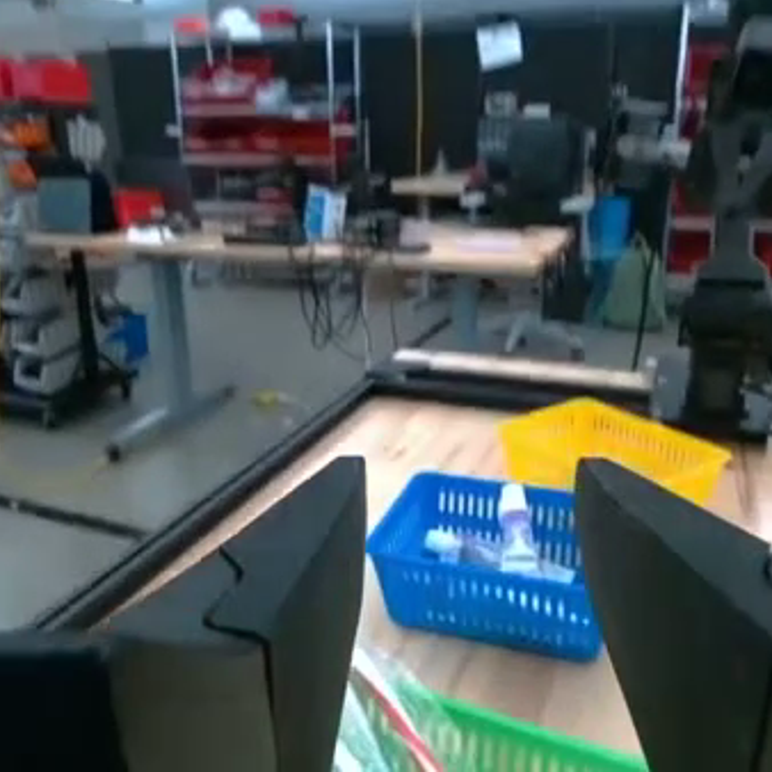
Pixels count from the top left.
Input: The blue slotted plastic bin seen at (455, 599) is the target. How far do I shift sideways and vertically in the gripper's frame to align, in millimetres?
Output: 17 millimetres right, then 217 millimetres down.
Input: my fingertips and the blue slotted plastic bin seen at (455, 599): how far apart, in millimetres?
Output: Approximately 340 millimetres.
